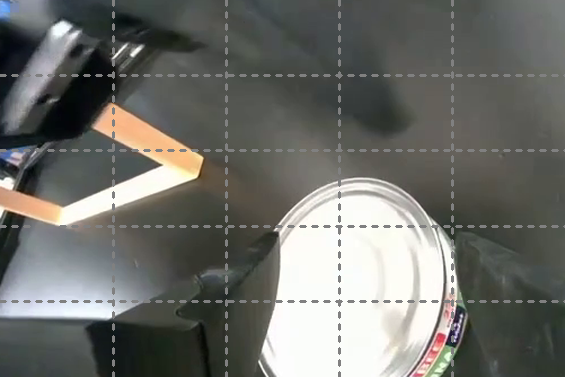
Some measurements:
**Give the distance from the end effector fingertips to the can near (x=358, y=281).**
The distance separating the can near (x=358, y=281) from the fingertips is 0.035 m.

